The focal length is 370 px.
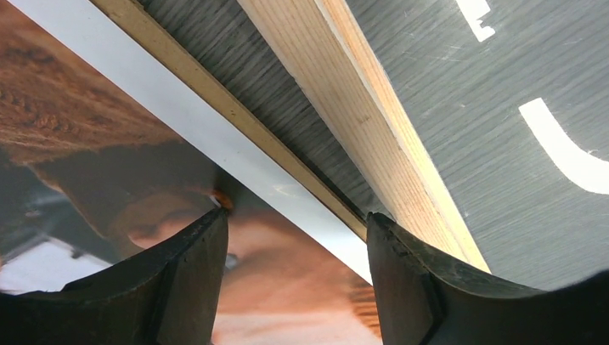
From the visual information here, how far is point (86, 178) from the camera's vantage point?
135 mm

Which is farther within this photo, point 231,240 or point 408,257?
point 231,240

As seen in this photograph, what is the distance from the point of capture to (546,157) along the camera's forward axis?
14.1 cm

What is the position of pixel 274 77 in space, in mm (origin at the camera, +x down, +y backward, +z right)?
(-30, -117, -10)

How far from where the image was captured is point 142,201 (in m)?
0.143

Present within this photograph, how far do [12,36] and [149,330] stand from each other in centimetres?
9.1

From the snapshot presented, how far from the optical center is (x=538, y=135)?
0.134 meters

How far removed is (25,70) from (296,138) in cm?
8.6

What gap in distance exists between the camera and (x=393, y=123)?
124mm

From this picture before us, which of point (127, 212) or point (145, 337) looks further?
point (127, 212)

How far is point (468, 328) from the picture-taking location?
0.059 m

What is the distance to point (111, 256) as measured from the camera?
0.165m

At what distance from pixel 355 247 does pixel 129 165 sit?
0.322 ft

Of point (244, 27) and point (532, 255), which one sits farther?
point (532, 255)

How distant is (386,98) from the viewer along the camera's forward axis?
4.71 inches

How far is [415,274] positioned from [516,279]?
5.46 inches

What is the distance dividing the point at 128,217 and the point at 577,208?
7.51 inches

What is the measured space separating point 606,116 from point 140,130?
0.162m

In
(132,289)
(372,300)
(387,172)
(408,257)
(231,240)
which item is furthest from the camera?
(372,300)

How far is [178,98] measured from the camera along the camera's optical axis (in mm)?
114

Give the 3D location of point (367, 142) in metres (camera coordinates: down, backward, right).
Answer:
(-0.010, -0.125, 0.021)

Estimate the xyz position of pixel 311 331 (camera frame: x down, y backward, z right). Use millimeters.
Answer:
(92, -211, 4)

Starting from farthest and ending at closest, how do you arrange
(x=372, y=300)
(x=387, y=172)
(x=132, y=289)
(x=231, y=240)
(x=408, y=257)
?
(x=372, y=300)
(x=231, y=240)
(x=387, y=172)
(x=408, y=257)
(x=132, y=289)
